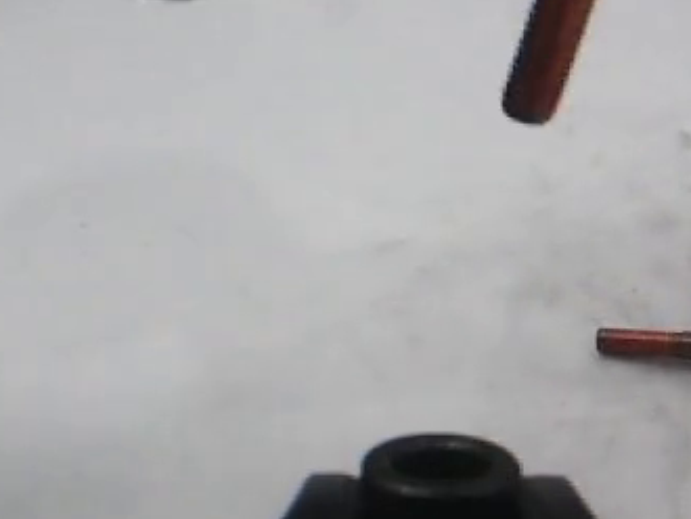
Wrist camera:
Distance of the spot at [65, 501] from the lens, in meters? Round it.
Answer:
About 0.34 meters.
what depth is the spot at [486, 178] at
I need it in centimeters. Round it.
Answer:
About 43 centimeters.
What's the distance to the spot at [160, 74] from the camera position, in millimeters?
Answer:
About 547 millimeters.
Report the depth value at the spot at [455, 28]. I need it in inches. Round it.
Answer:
About 21 inches.
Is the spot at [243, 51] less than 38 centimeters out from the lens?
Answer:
No.
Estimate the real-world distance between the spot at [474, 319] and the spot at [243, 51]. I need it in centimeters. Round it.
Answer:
About 24 centimeters.
